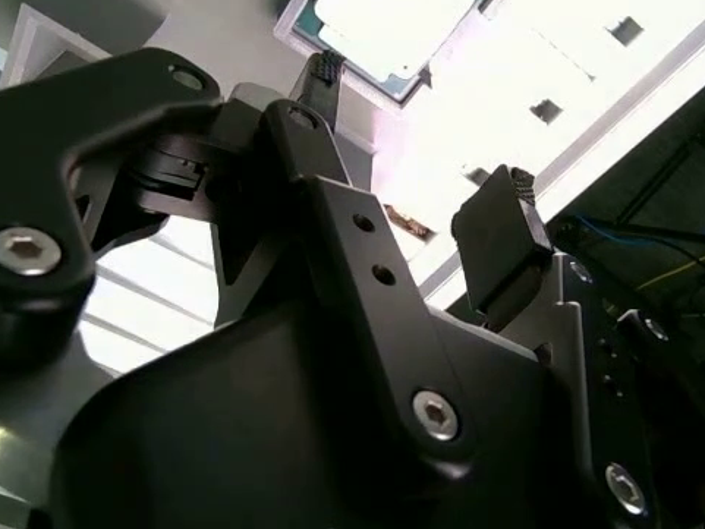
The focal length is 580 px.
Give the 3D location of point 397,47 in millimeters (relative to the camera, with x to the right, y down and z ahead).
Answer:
(16, -77, 206)

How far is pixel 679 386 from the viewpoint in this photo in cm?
10.4

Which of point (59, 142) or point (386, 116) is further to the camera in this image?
point (386, 116)

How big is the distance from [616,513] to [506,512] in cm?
1.4

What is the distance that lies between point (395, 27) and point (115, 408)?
175mm

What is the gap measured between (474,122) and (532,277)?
0.413 feet

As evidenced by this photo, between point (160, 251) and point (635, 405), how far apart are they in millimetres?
251

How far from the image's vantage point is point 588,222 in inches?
47.68

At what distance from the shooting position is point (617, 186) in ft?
3.878

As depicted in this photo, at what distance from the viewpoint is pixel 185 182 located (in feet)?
0.369

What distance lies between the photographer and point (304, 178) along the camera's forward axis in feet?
0.329

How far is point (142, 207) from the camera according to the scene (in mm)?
114

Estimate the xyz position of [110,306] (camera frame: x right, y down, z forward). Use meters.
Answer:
(-0.136, 0.024, 0.329)

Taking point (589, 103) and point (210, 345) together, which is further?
point (589, 103)

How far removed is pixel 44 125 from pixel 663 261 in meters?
1.453

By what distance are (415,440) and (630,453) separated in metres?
0.038

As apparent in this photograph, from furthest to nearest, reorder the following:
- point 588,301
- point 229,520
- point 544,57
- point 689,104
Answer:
point 689,104 → point 544,57 → point 588,301 → point 229,520

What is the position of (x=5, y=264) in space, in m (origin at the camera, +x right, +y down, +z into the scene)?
(-0.037, 0.000, 0.062)

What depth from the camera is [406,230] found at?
0.281 meters

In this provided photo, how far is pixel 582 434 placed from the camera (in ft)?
0.264

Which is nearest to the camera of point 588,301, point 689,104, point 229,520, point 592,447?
point 229,520

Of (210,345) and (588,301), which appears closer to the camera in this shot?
(210,345)

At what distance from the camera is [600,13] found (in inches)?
8.28
